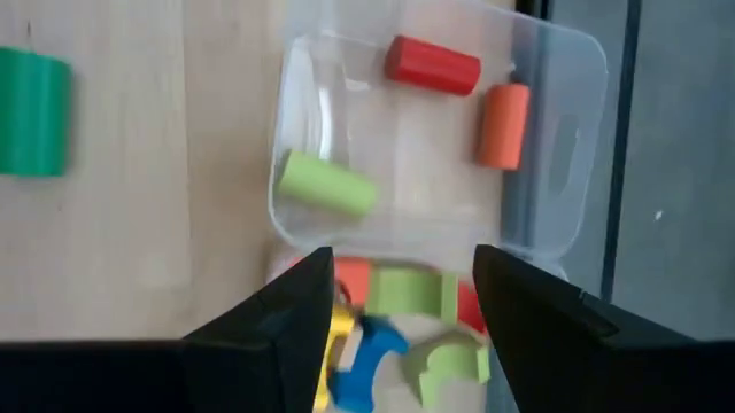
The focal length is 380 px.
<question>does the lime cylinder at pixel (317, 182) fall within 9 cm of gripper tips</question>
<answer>no</answer>
